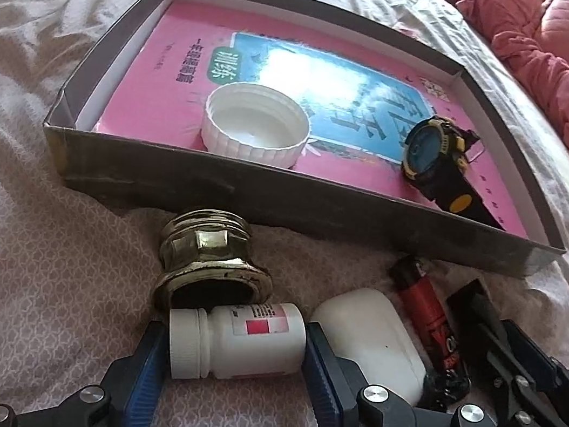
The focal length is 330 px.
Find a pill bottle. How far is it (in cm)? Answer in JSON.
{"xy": [238, 340], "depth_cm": 10.4}
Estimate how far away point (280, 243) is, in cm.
14.2
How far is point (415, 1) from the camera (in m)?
0.47
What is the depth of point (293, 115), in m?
0.15
